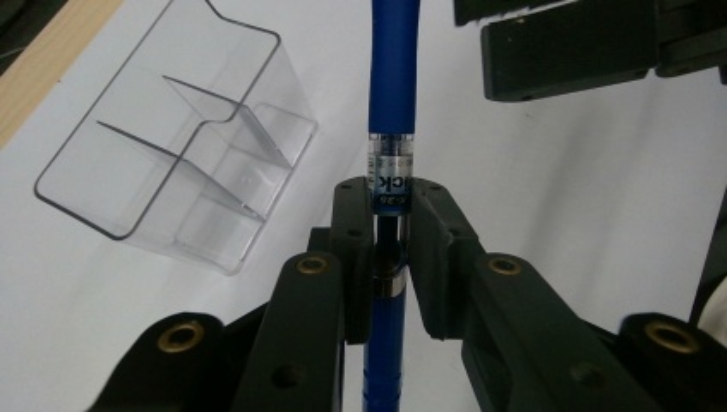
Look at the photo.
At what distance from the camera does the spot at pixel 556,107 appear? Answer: approximately 256 millimetres
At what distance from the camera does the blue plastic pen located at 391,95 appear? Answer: approximately 99 millimetres
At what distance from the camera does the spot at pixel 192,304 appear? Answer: approximately 246 millimetres
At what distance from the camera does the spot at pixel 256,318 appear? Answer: approximately 72 millimetres
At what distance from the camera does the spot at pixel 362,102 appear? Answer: approximately 279 millimetres
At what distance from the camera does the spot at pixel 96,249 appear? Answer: approximately 270 millimetres
